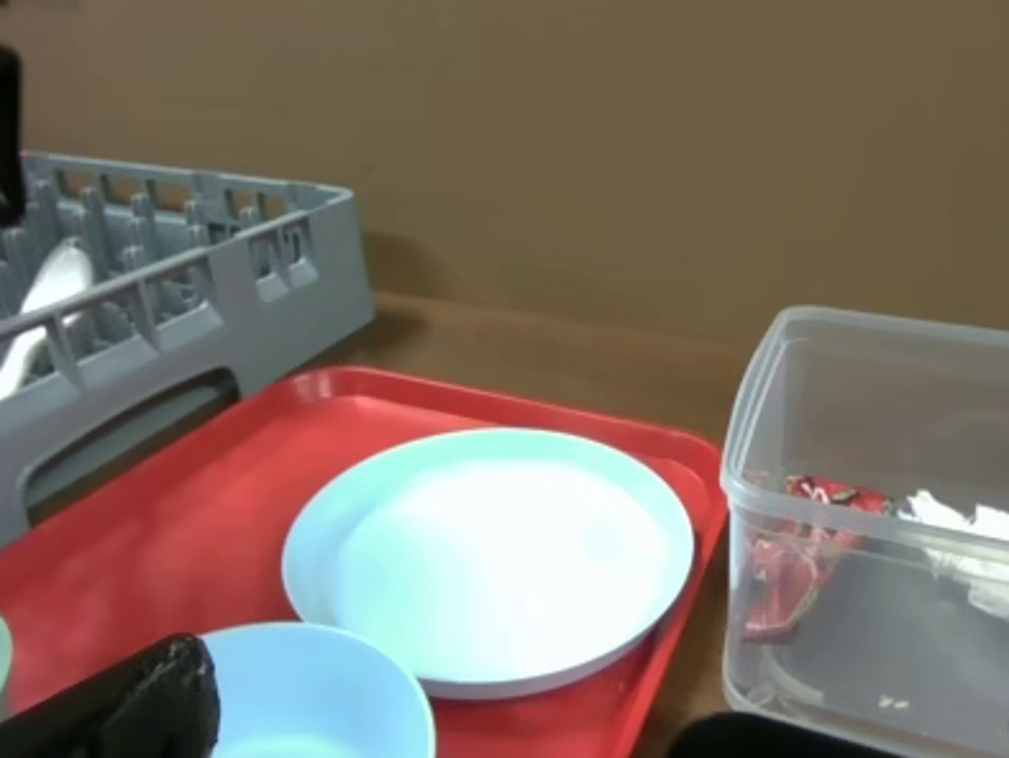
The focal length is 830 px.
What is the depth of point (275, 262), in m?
0.554
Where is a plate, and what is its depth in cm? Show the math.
Pixel: (495, 549)
Edge pixels: (282, 563), (690, 563)
Apparent size = 690 − 282 = 408 px
Physical size ≈ 18.1 cm
Depth = focal length × physical size ÷ apparent size = 830 × 18.1 ÷ 408 = 36.8 cm
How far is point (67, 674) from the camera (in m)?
0.323
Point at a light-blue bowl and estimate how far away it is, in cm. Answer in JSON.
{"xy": [323, 756], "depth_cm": 28.4}
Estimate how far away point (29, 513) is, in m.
0.411
